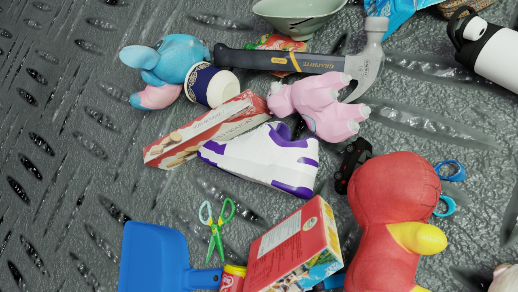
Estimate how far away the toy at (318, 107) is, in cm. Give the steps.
Endpoints: (268, 107), (369, 107)
Actual size: about 16.1 cm
Size in pixels = 369 - 268 = 101 px
Focal length: about 370 px
Distance from the camera = focal length * actual size / size in pixels = 370 * 16.1 / 101 = 59.0 cm
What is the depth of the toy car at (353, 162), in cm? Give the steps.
Endpoints: (368, 141), (334, 189)
Actual size: about 8.8 cm
Size in pixels = sqrt((368 - 334)^2 + (189 - 141)^2) = 59 px
Distance from the camera = focal length * actual size / size in pixels = 370 * 8.8 / 59 = 55.2 cm
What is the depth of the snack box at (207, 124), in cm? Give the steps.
Endpoints: (144, 164), (265, 100)
Actual size: about 26.7 cm
Size in pixels = sqrt((265 - 144)^2 + (164 - 100)^2) = 137 px
Distance from the camera = focal length * actual size / size in pixels = 370 * 26.7 / 137 = 72.1 cm
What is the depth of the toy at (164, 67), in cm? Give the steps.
Endpoints: (122, 62), (205, 41)
Actual size: about 17.8 cm
Size in pixels = sqrt((205 - 122)^2 + (62 - 41)^2) = 86 px
Distance from the camera = focal length * actual size / size in pixels = 370 * 17.8 / 86 = 76.6 cm
